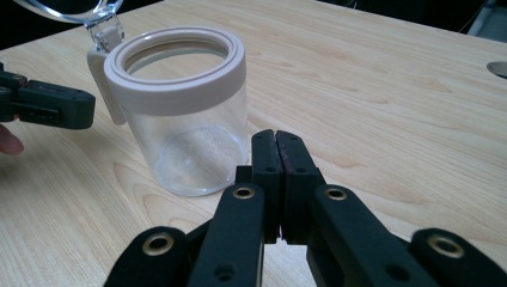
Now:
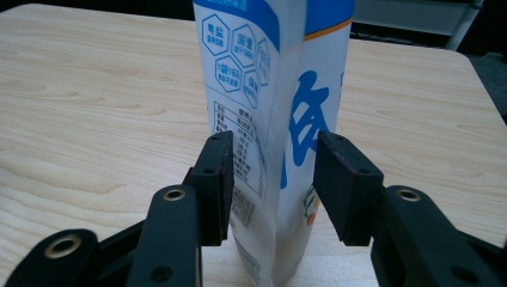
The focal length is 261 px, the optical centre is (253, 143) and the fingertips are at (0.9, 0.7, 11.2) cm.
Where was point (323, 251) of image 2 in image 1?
out of view
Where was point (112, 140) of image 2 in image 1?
[339, 117]
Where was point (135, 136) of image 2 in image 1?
[362, 120]
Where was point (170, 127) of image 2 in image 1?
[399, 120]
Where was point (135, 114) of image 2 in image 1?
[355, 97]
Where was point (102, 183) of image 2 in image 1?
[339, 157]
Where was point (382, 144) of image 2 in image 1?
out of view
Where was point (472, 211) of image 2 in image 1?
out of view
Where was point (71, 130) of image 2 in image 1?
[294, 98]
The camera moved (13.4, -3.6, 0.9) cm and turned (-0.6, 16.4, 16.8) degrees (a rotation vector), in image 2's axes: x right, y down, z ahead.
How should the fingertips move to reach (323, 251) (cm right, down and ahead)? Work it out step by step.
In image 1: out of view, so can't triangulate
Estimated depth ≈ 17.3 cm
Right of the camera = (x - centre x) · depth / focal length = (323 - 253) · 17.3 / 261 = 4.6 cm
Down from the camera = (y - centre y) · depth / focal length = (251 - 143) · 17.3 / 261 = 7.2 cm
Offset = (right, down, depth) - fingertips = (4.6, 7.2, 17.3) - (0.9, 0.7, 11.2) = (3.7, 6.5, 6.1) cm
Would closing now pinch that exact spot? no
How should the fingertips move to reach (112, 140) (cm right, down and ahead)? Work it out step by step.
In image 1: (339, 117)
Lens distortion: small
Without the rotation = (339, 117) rotated by (0.6, -16.4, -16.8) degrees = (252, 103)
Disparity in x = 252 - 112 = 140 px
Pixels from centre = 252 - 253 = -1 px
Depth = (focal length · move right - pixels from centre · move ahead) / disparity = (261 · 13.4 - (-1) · 0.9) / 140 = (3497.4 - (-0.9)) / 140 = 3498.3 / 140 = 25.0 cm
Right of the camera = (x - centre x) · depth / focal length = (112 - 253) · 25.0 / 261 = -13.5 cm
Down from the camera = (y - centre y) · depth / focal length = (140 - 143) · 25.0 / 261 = -0.3 cm
Offset = (right, down, depth) - fingertips = (-13.5, -0.3, 25.0) - (0.9, 0.7, 11.2) = (-14.4, -1.0, 13.8) cm
Would closing now pinch that exact spot? no
